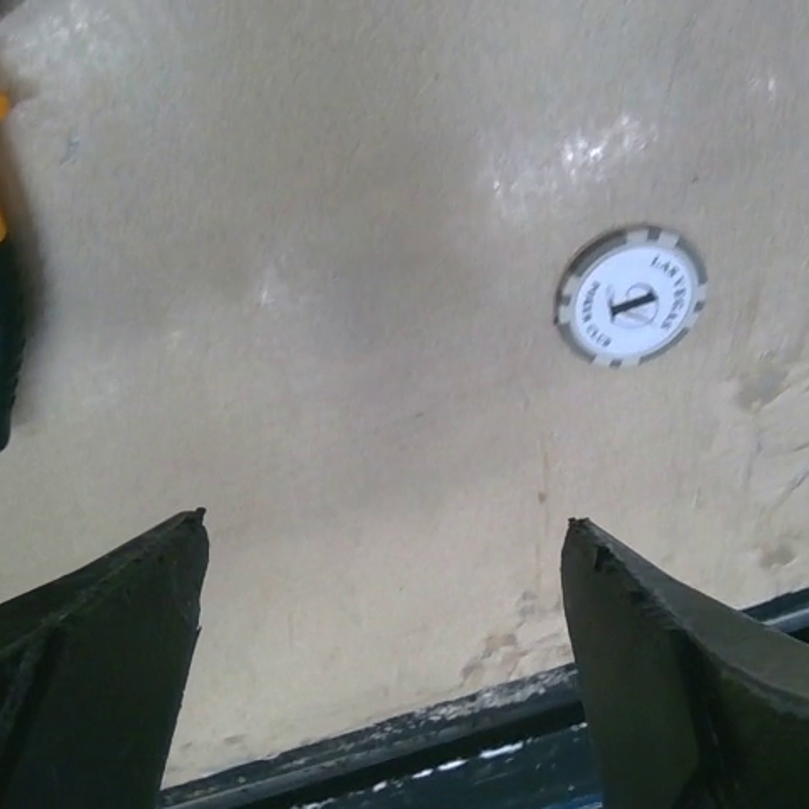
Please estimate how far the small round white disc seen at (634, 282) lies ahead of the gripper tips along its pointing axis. 6.9 centimeters
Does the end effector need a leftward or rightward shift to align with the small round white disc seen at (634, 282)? Right
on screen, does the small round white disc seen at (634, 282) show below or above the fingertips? Above
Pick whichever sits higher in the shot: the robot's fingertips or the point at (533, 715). The robot's fingertips
